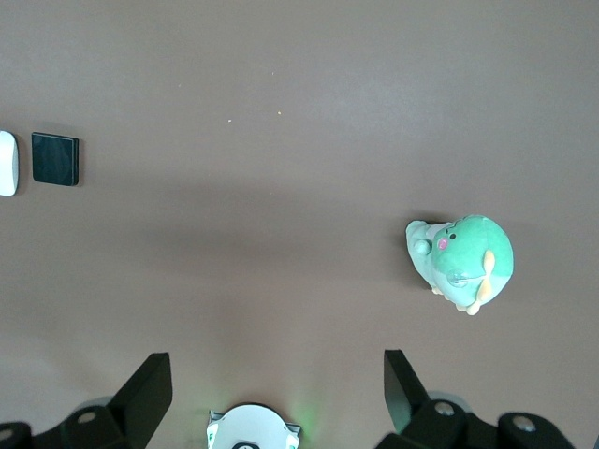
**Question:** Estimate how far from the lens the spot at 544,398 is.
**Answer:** Its depth is about 0.688 meters.

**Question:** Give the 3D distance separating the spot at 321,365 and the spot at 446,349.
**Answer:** Around 0.238 meters, point to point.

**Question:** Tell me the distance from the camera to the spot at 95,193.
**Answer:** Maybe 0.640 meters.

